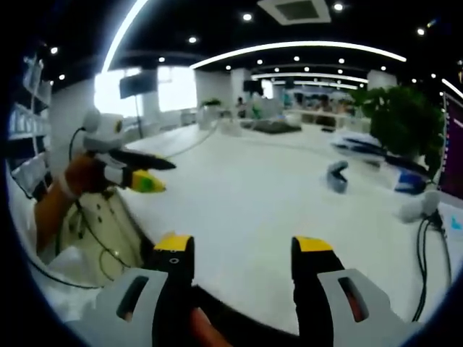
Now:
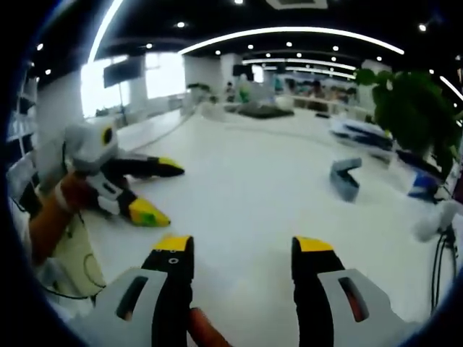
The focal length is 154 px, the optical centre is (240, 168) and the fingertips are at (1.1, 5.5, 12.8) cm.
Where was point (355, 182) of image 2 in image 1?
[345, 179]
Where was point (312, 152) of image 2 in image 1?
[314, 161]
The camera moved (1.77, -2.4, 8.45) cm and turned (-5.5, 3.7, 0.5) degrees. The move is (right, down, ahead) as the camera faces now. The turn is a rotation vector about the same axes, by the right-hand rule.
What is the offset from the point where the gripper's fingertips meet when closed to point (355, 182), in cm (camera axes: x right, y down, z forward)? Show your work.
Same point in image 1: (345, 179)
Lens distortion: too large to triangulate
Depth ≈ 17.6 cm
Right of the camera ≈ 16.6 cm
Down from the camera ≈ 2.1 cm
Offset = (right, down, depth) - fingertips = (16.6, 2.1, 17.6) - (1.1, 5.5, 12.8) = (15.5, -3.4, 4.8) cm
If I closed now, would that point be between the fingertips? no
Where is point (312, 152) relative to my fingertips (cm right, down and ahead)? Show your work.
Same point in image 1: (314, 161)
Lens distortion: small
With the camera's turn undone = (314, 161) rotated by (5.5, -3.7, -0.5) degrees = (303, 146)
Parallax in x = 303 - 312 = -9 px, too small to triangulate
Depth ≈ 31.7 cm
Right of the camera ≈ 16.0 cm
Down from the camera ≈ -3.4 cm
Offset = (right, down, depth) - fingertips = (16.0, -3.4, 31.7) - (1.1, 5.5, 12.8) = (14.9, -8.9, 18.9) cm
If I closed now, would that point be between the fingertips? no
